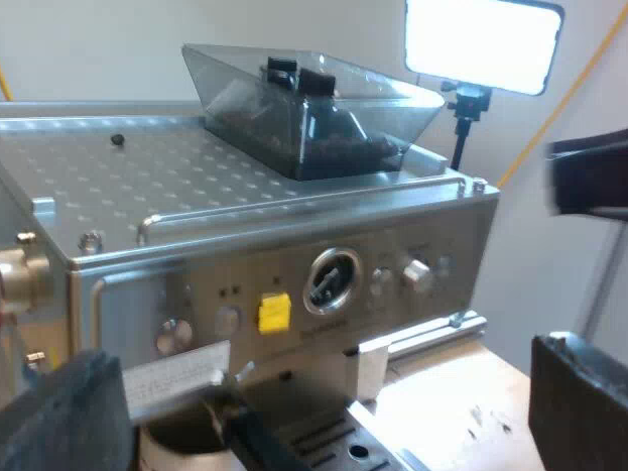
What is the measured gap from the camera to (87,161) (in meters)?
0.381

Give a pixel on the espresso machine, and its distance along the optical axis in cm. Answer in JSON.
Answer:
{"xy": [291, 295], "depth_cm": 34.8}

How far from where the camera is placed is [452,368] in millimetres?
795

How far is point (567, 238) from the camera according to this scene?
131.0 centimetres

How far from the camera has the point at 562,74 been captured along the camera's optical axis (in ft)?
4.142

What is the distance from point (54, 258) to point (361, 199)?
18.5 cm

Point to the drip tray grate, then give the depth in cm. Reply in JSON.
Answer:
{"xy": [357, 446], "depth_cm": 55.8}

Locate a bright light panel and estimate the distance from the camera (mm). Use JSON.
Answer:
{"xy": [483, 37], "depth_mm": 1020}

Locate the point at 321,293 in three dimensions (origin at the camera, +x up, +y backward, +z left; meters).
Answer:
(-0.035, -0.364, -0.004)

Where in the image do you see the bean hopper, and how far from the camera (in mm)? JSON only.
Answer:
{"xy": [311, 108], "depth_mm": 397}

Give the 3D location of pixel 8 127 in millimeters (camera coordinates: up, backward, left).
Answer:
(71, -411, 202)

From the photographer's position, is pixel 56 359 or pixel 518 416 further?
pixel 518 416

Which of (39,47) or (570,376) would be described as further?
(39,47)

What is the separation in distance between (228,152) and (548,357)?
36.6 cm

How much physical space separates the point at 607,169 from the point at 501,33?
0.830m

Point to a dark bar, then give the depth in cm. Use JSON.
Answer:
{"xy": [261, 446], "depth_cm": 34.9}

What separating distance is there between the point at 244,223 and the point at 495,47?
82.9 centimetres

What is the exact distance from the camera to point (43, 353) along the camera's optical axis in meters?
0.316

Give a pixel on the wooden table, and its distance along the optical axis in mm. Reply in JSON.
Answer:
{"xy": [463, 395], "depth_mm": 746}

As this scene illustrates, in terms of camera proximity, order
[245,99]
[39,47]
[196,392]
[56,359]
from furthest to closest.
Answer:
[39,47], [245,99], [196,392], [56,359]

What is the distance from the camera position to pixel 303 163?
0.412m

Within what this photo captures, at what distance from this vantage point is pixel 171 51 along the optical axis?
39.97 inches

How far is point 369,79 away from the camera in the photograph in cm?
54.3
